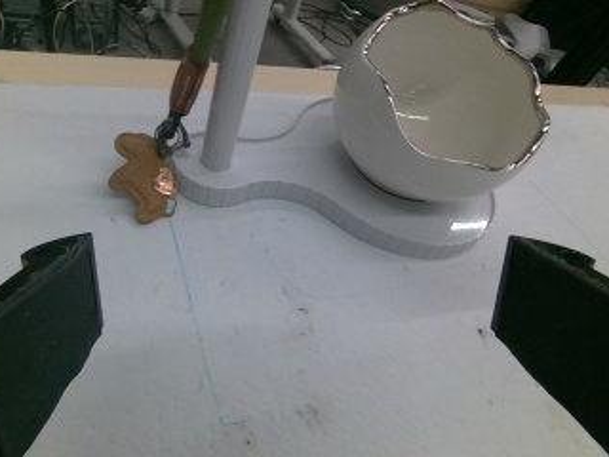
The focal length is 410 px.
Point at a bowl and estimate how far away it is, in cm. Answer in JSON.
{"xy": [440, 117], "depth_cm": 32.1}
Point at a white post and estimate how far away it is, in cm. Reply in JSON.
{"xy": [238, 23], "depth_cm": 20.1}
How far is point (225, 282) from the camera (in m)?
0.233
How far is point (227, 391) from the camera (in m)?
0.195
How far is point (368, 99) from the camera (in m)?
0.247
